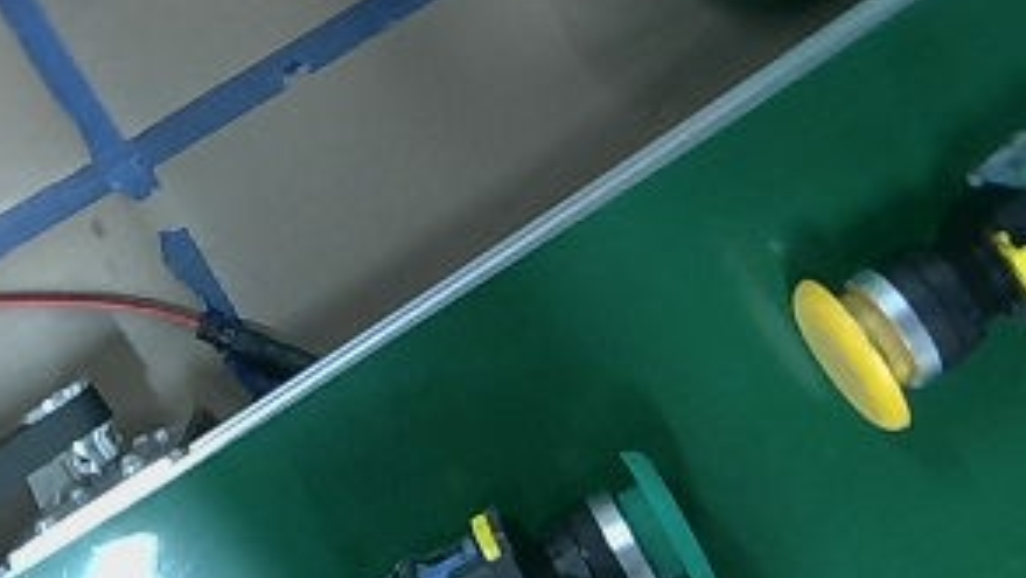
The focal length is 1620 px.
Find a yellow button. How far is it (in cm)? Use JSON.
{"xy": [838, 348], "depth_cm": 36.6}
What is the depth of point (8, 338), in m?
0.445
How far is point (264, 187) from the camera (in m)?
0.445
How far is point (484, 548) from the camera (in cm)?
37.1
